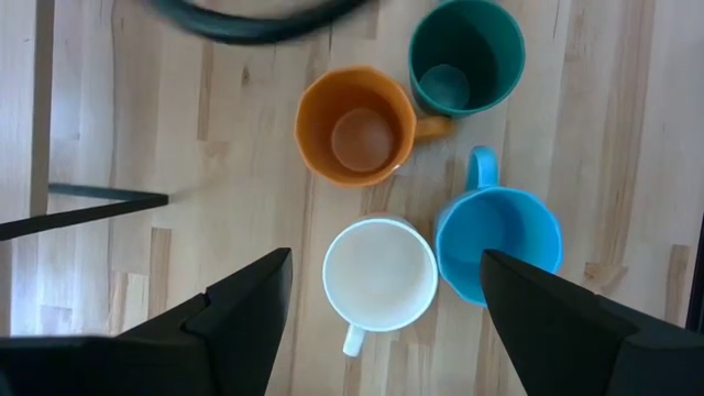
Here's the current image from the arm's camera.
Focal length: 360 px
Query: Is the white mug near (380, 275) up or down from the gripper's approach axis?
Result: down
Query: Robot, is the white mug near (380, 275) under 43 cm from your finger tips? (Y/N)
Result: Y
